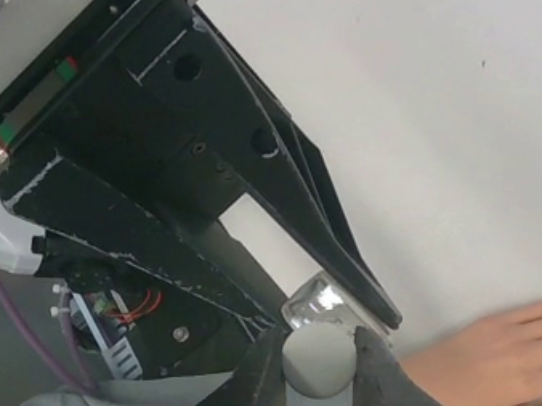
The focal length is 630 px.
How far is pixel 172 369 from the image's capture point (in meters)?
0.56

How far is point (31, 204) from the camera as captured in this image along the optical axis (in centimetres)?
16.8

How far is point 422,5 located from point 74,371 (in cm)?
47.1

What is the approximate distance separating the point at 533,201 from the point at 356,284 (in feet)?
1.10

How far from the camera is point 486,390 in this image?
42.2cm

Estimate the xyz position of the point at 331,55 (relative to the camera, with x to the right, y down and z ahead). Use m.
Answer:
(0.058, -0.138, 0.606)

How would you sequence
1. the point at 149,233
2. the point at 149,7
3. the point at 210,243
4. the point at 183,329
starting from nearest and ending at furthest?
the point at 149,7 < the point at 149,233 < the point at 210,243 < the point at 183,329

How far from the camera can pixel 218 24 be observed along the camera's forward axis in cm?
67.4

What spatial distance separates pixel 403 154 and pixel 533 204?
0.388ft

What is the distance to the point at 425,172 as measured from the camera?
52.9 cm

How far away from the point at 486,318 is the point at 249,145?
1.090 ft

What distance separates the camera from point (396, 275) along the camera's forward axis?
0.51 metres

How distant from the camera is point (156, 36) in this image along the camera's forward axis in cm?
16.2

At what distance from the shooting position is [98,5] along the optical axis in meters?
0.17

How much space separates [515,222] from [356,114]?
0.571 feet

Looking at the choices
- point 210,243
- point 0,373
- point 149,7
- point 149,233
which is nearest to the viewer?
point 149,7

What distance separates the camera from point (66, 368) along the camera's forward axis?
1.974 feet

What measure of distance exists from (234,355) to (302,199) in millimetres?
373

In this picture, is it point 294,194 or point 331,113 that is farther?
point 331,113

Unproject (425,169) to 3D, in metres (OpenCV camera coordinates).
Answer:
(0.132, -0.028, 0.530)

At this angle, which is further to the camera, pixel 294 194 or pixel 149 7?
pixel 294 194

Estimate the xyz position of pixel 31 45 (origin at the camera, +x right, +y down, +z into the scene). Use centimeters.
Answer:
(-5.9, -3.8, 16.5)

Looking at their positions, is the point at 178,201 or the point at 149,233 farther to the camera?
the point at 178,201
